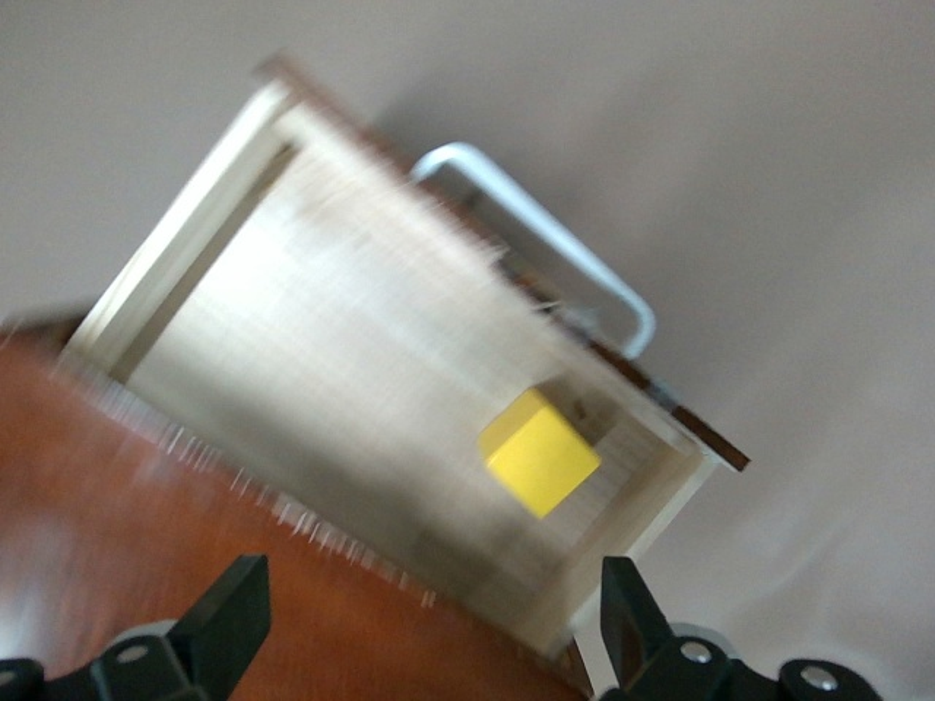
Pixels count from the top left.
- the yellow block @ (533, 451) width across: 6 centimeters.
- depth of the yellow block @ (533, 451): 32 centimeters.
